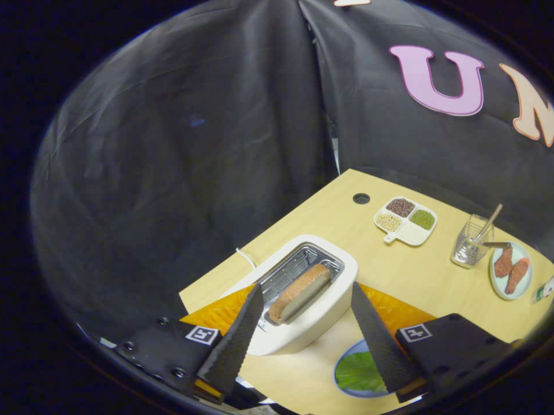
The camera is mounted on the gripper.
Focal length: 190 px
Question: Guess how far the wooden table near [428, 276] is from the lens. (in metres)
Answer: 0.294 m

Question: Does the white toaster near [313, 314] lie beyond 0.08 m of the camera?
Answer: Yep

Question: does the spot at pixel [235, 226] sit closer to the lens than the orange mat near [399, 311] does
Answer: Nope

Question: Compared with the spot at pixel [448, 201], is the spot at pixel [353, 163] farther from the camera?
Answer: Yep

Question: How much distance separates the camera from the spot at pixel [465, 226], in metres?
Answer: 0.276 m

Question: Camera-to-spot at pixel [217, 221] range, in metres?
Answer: 0.618 m

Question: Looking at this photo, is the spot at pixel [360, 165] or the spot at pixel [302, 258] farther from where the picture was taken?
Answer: The spot at pixel [360, 165]

